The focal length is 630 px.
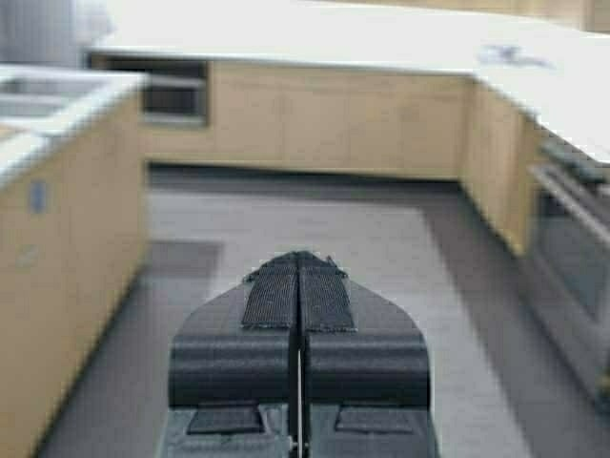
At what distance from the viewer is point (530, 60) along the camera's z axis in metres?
3.63

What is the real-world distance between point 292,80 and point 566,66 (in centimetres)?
151.5

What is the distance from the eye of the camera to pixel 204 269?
2.88 m

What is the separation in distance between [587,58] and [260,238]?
1817 mm

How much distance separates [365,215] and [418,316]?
1094 mm

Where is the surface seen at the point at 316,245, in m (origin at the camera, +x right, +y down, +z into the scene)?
(0.047, -0.013, 3.128)

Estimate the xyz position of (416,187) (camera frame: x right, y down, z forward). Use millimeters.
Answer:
(680, -378, 3928)

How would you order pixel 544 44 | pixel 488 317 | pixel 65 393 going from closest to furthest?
pixel 65 393, pixel 488 317, pixel 544 44

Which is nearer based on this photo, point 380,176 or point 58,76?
point 58,76

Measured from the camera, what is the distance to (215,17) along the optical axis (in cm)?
414.6

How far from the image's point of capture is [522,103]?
9.160 feet

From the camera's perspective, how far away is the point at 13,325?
1546 millimetres

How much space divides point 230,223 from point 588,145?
184.6 centimetres

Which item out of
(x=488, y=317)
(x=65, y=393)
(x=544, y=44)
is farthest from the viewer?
(x=544, y=44)

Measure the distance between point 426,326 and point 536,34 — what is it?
210.1cm

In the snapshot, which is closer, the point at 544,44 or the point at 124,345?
the point at 124,345

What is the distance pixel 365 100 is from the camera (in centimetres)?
374.1

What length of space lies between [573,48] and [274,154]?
177.6cm

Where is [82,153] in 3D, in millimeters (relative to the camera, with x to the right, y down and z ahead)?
(-700, -296, 1962)

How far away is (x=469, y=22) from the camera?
390.2 centimetres

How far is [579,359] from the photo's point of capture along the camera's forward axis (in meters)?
2.14

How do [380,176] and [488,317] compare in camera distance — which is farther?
[380,176]

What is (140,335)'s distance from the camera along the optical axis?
237.6 centimetres
